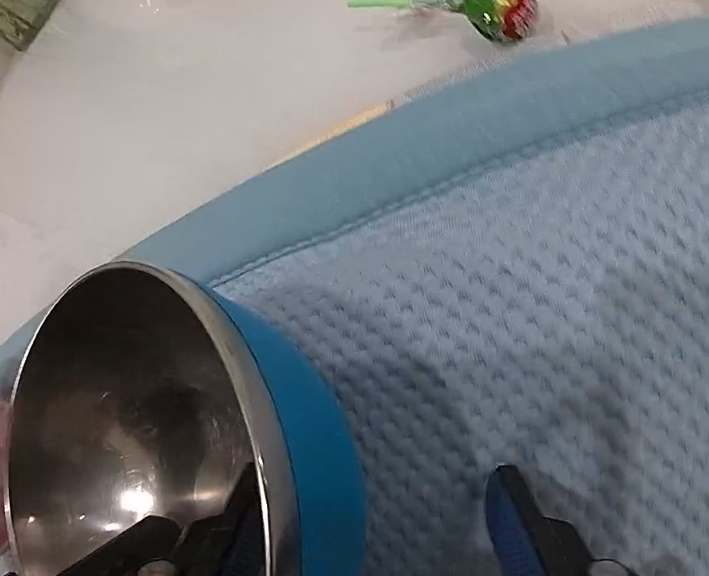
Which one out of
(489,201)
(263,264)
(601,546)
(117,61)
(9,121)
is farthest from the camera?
(9,121)

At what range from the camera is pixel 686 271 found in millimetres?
96

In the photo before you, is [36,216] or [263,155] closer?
[263,155]

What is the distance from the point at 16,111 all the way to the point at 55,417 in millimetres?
451

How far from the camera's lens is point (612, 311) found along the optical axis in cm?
10.4

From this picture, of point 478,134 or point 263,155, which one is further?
point 263,155

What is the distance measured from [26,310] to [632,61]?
12.83 inches

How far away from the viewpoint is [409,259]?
132 millimetres

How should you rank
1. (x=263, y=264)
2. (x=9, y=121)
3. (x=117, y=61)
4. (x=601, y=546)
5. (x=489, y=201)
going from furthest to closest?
(x=9, y=121) > (x=117, y=61) > (x=263, y=264) > (x=489, y=201) > (x=601, y=546)

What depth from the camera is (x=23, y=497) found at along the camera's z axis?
127mm

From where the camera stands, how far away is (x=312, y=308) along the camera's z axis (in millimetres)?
141

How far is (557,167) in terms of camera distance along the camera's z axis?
120mm

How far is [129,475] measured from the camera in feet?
0.479

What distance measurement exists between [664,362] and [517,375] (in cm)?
3.6

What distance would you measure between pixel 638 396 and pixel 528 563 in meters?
0.046

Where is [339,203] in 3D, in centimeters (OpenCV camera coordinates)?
(-0.4, -2.5, 14.3)

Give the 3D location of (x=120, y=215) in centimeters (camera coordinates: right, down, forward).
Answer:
(-11.3, -3.7, 22.1)

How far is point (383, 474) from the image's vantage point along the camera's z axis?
12.3 centimetres

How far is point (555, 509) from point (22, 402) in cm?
15.9

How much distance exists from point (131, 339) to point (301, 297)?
0.054 meters

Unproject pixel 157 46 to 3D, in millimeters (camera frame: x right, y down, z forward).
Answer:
(-117, -147, 256)

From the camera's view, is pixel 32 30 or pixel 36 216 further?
pixel 32 30

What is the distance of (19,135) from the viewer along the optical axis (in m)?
0.381
